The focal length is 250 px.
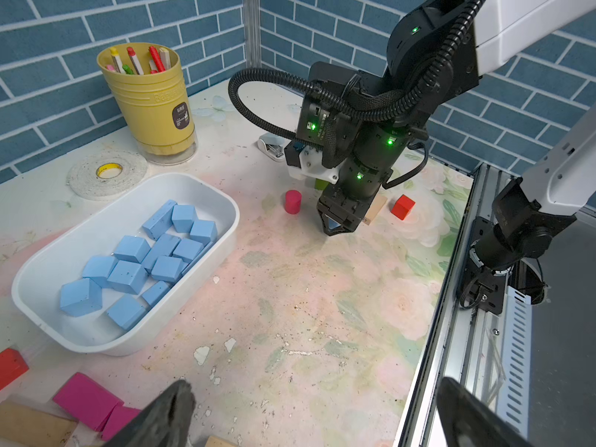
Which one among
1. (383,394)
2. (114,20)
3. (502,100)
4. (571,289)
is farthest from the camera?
(502,100)

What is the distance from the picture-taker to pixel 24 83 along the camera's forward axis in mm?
445

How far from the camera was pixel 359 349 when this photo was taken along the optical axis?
12.99 inches

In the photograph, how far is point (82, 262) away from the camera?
33.8cm

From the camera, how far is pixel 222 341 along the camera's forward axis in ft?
1.057

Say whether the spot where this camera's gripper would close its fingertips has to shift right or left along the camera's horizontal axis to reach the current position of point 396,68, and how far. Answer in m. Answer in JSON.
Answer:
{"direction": "right", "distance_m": 0.081}

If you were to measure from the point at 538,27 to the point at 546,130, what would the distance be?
493mm

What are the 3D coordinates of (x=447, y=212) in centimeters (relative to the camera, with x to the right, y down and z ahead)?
(32.0, -2.0, 51.6)

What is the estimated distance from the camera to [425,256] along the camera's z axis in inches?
17.25

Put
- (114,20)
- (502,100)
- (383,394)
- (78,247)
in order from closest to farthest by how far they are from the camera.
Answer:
(383,394) → (78,247) → (114,20) → (502,100)

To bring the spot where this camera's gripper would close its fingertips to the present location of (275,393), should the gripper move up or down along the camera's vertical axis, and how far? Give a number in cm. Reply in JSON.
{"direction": "down", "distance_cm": 13.5}

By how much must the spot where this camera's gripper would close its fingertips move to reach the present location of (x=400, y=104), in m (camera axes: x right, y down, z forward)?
(0.086, -0.155, 0.132)

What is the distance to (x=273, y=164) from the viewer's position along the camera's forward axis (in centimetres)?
54.6

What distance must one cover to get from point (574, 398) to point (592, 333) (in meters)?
0.132

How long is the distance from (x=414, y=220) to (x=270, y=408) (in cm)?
39.5

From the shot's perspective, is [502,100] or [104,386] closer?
[104,386]

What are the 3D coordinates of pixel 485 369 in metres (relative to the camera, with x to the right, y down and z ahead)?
(0.268, 0.195, 0.328)

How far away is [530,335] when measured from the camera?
36.4 cm

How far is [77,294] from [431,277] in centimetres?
50.5

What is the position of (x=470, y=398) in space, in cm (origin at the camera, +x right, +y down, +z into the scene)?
(5.5, 5.2, 7.3)

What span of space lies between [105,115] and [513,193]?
0.758 metres

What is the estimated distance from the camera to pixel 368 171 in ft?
0.984

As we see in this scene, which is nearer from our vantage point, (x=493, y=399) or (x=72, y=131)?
(x=493, y=399)

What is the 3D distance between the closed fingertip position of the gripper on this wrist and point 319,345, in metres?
0.257

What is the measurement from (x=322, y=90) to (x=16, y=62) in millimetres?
507

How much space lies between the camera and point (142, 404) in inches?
10.89

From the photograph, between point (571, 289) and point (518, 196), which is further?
point (571, 289)
